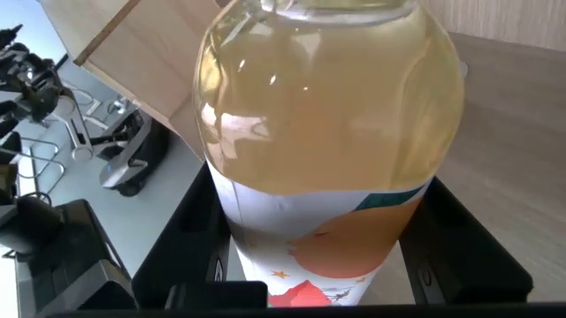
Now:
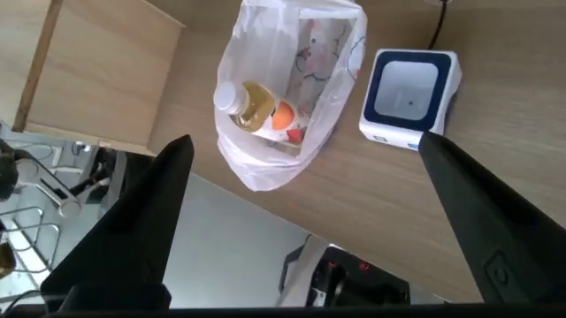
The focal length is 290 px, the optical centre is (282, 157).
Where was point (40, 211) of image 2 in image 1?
[56, 149]
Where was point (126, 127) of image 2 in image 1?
[160, 96]
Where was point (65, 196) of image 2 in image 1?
[84, 142]
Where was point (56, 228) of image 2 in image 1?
[62, 169]
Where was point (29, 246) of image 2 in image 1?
[32, 176]
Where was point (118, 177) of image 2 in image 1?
[136, 144]
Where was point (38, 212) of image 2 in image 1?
[54, 149]
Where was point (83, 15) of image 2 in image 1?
out of view
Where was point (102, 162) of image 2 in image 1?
[128, 125]
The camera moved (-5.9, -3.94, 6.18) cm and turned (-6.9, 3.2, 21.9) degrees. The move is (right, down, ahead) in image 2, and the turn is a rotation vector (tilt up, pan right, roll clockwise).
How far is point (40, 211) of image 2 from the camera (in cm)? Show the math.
In image 1: (56, 149)
Lens distortion: small
With the camera's turn undone = (56, 149) rotated by (6.9, -3.2, -21.9) degrees = (38, 205)
Disparity in y = 205 - 211 = -6 px, too small to triangulate
Depth by eye ≈ 262.0 cm
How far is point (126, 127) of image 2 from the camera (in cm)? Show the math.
In image 1: (160, 96)
Lens distortion: small
With the camera's turn undone = (160, 96) rotated by (6.9, -3.2, -21.9) degrees = (116, 114)
Disparity in y = 114 - 127 = -13 px
Pixels from centre = 114 - 157 = -43 px
Depth = (focal length · move down - pixels from centre · move ahead) / disparity = (290 · (-3.94) - (-43) · 6.18) / (-13) = (-1142.6 - (-265.74)) / (-13) = -876.86 / (-13) = 67.5 cm
